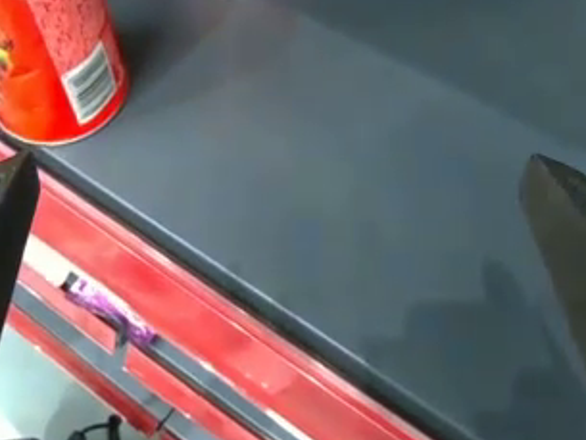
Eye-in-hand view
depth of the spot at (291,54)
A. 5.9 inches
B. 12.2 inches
B. 12.2 inches
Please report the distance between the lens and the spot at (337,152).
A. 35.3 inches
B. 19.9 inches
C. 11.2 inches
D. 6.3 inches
C. 11.2 inches
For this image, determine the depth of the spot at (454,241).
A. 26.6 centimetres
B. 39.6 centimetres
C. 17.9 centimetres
A. 26.6 centimetres
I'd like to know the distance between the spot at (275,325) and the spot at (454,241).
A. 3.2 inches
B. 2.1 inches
A. 3.2 inches
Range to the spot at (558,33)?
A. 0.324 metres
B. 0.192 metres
A. 0.324 metres
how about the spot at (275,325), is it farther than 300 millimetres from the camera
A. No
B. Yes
A. No
